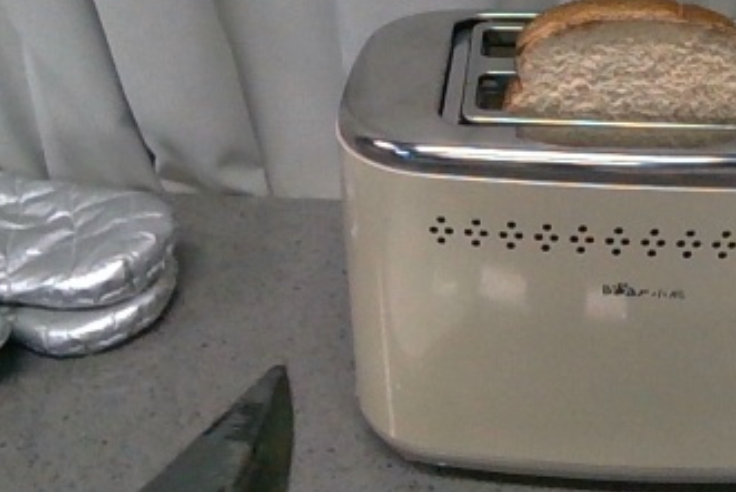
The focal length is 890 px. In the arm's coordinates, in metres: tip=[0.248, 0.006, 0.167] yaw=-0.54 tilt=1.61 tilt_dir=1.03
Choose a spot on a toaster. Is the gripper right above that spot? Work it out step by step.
Toaster: pixel (599, 301)
Going straight down, the gripper lands: below the picture
Offset right in the picture ~ 0.043 m
Offset up in the picture ~ 0.214 m
Picture right, in the arm's axes = (cos(yaw), sin(yaw)) = (cos(-0.54), sin(-0.54)) = (0.858, -0.514)
Picture up, in the arm's axes = (-sin(yaw), cos(yaw)) = (0.514, 0.858)
Move = offset right * picture right + offset up * picture up = 0.043 * (0.858, -0.514) + 0.214 * (0.514, 0.858) = (0.147, 0.162) m
Goal = tip + move = (0.248, 0.006) + (0.147, 0.162) = (0.395, 0.168) m
Length of the move = sqrt(0.147**2 + 0.162**2) = 0.219 m
Lined up (within 0.02 m)? 0.219 >= 0.02, so no
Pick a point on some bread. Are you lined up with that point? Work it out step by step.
Bread: pixel (612, 56)
Going straight down, the gripper lands: below the picture
Offset right in the picture ~ 0.050 m
Offset up in the picture ~ 0.257 m
Picture right, in the arm's axes = (cos(yaw), sin(yaw)) = (cos(-0.54), sin(-0.54)) = (0.858, -0.514)
Picture up, in the arm's axes = (-sin(yaw), cos(yaw)) = (0.514, 0.858)
Move = offset right * picture right + offset up * picture up = 0.050 * (0.858, -0.514) + 0.257 * (0.514, 0.858) = (0.175, 0.195) m
Goal = tip + move = (0.248, 0.006) + (0.175, 0.195) = (0.423, 0.201) m
Length of the move = sqrt(0.175**2 + 0.195**2) = 0.262 m
Lined up (within 0.02 m)? 0.262 >= 0.02, so no
